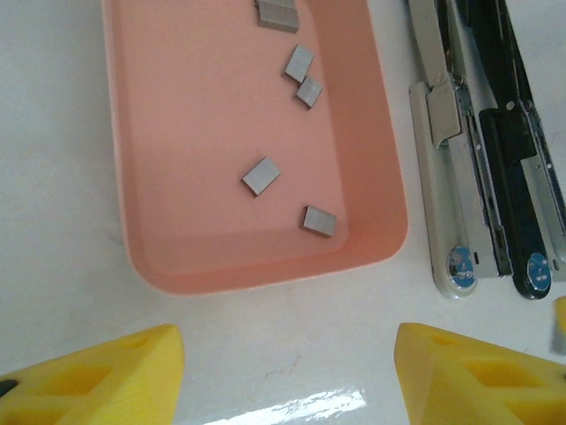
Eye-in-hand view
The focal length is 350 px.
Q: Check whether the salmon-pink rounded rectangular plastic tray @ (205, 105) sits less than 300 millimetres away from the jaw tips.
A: yes
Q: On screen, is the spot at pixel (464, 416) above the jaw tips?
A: no
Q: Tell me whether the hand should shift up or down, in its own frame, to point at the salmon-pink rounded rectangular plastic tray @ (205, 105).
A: up
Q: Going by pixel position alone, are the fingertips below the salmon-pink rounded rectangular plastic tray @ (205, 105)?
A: yes
